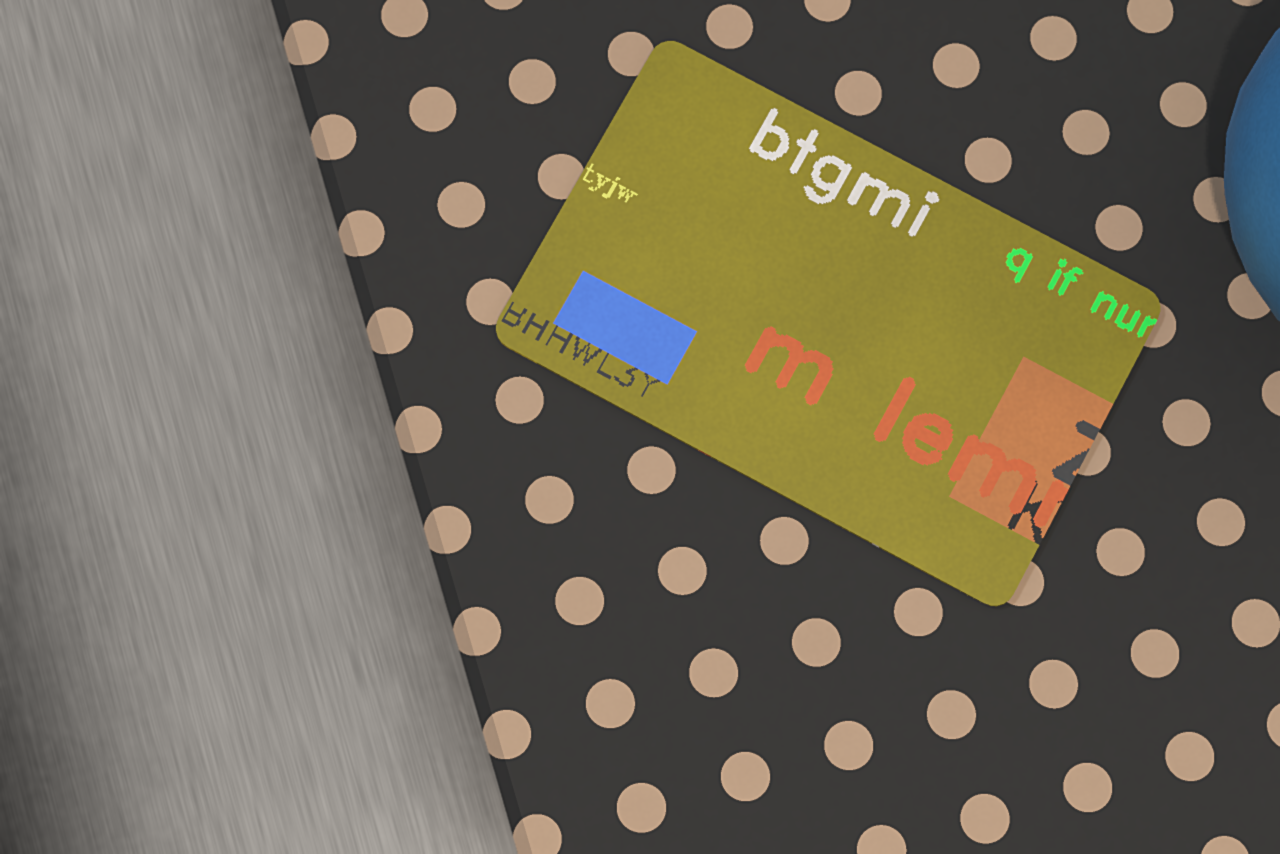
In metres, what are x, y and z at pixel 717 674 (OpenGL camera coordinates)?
(0.011, -0.036, -0.422)

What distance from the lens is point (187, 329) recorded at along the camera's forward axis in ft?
4.025

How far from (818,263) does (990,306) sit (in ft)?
0.087

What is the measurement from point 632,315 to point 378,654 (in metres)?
0.783

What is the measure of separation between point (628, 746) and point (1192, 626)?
84 millimetres

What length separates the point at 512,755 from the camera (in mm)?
418

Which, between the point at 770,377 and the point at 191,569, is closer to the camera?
the point at 770,377

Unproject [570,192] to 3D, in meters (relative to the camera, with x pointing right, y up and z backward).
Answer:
(-0.010, 0.035, -0.436)

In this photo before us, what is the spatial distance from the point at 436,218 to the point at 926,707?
103 millimetres

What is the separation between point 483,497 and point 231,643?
0.791 meters

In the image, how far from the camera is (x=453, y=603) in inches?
16.68

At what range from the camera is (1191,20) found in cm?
44.4

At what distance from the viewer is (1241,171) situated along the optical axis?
401 mm

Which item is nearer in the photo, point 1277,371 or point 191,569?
point 1277,371

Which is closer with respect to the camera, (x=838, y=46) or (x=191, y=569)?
(x=838, y=46)

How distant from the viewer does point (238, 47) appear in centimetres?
125.4

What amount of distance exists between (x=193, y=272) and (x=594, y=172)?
0.817m

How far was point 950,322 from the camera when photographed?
0.432m

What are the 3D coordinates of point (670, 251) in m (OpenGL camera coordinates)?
(0.005, 0.026, -0.434)

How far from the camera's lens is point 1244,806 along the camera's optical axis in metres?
0.419

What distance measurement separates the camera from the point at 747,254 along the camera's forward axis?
43.4 centimetres
